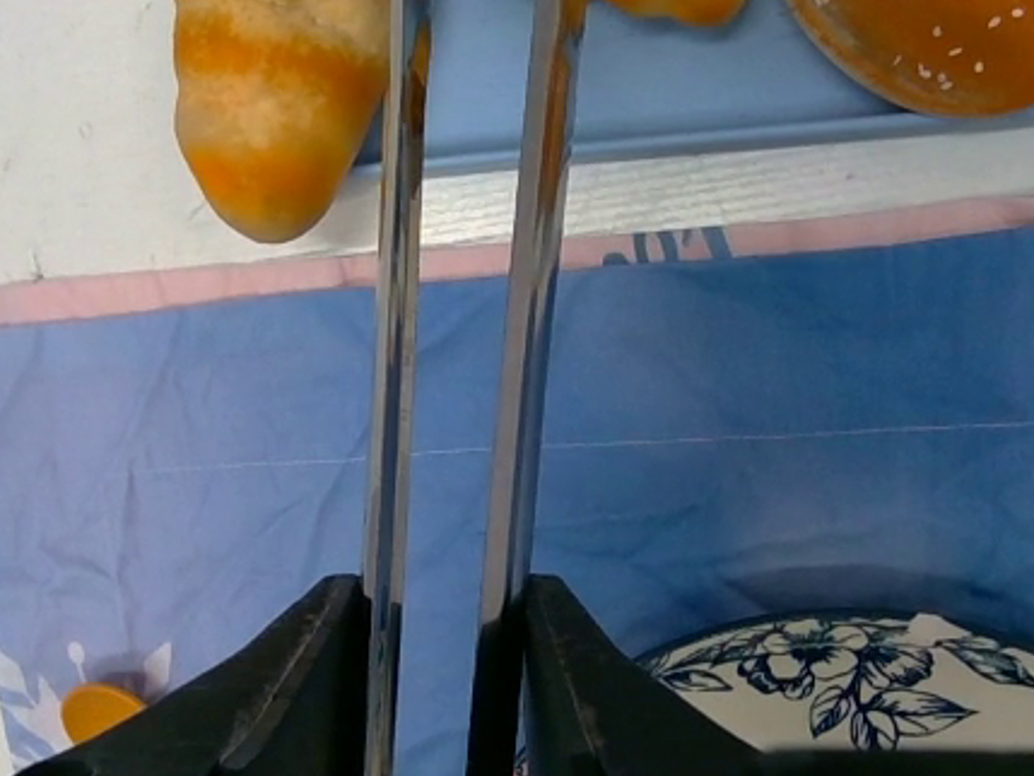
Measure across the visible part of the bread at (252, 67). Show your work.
Actual span ≈ 5.1 cm
Opposite edges: (177, 67), (386, 67)
Span in the image = 386 − 177 = 209 px
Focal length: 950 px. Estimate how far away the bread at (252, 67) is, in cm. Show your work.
Depth = focal length × actual span / span in the image = 950 × 5.1 / 209 = 23.2 cm
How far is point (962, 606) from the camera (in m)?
0.245
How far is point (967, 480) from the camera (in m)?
0.241
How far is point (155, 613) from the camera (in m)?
0.305
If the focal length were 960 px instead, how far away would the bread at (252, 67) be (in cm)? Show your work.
Depth = focal length × actual span / span in the image = 960 × 5.1 / 209 = 23.4 cm
